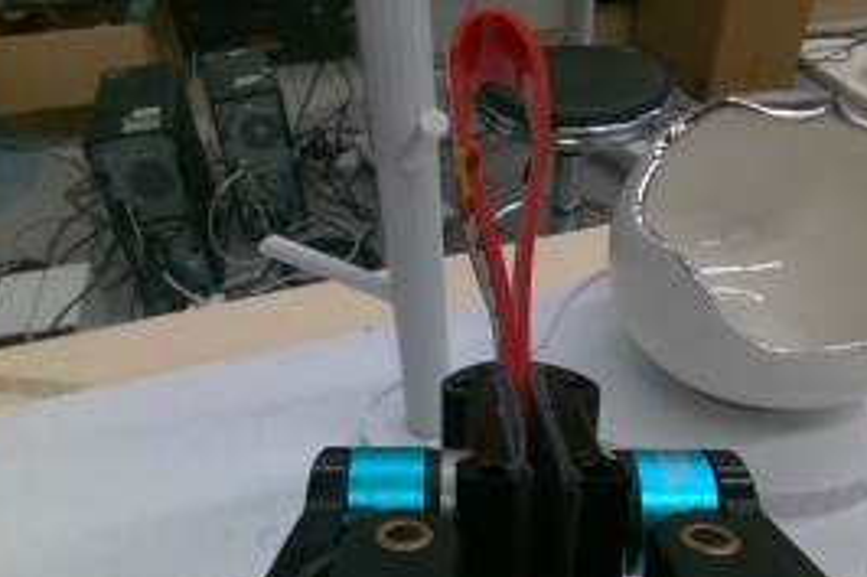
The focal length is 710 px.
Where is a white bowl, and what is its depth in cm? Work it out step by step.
Pixel: (800, 242)
Opposite edges: (718, 395), (857, 118)
Size in the image = √((857 − 718)² + (395 − 118)²) = 310 px
True size ≈ 12.9 cm
Depth = focal length × true size ÷ size in the image = 710 × 12.9 ÷ 310 = 29.5 cm
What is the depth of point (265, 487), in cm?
30.0
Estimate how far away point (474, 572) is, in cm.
8.2
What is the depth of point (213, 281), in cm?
151.6
